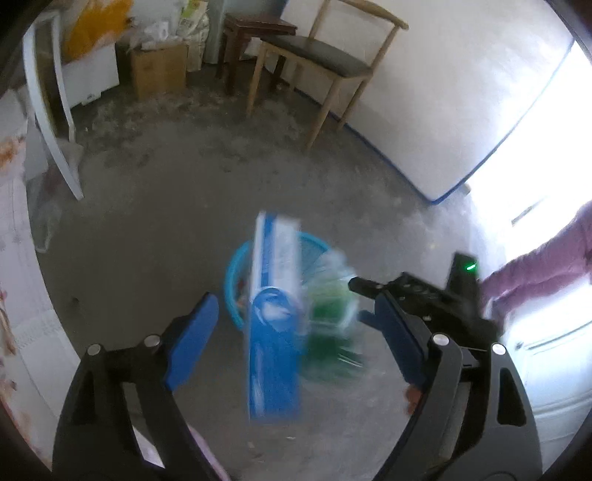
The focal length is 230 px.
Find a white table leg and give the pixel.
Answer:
(46, 123)

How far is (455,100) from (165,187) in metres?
1.254

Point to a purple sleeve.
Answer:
(537,270)

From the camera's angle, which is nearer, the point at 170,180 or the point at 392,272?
the point at 170,180

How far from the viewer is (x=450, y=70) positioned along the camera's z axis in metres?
0.632

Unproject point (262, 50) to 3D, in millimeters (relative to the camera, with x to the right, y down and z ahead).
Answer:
(-138, -730, 667)

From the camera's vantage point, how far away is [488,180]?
4.847 ft

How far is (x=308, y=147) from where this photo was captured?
0.918 metres

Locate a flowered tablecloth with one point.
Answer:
(15, 296)

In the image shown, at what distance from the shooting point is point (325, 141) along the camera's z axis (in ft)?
3.387

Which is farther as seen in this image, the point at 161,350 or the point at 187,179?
the point at 187,179

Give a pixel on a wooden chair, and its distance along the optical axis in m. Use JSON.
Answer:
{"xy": [318, 56], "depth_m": 0.621}

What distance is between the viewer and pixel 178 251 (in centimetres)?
59.1

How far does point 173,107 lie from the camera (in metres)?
0.859

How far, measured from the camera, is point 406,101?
33.90 inches

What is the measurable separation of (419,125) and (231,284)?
1074mm

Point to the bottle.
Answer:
[333, 318]

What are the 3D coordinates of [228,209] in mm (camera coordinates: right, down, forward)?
(-220, -84, 704)

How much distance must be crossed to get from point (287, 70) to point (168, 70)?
2.263 feet

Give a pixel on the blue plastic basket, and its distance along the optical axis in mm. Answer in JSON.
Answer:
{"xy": [231, 281], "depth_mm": 400}

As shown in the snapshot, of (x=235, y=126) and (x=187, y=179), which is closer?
(x=187, y=179)

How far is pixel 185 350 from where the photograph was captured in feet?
0.250

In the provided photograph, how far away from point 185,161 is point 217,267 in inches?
16.99
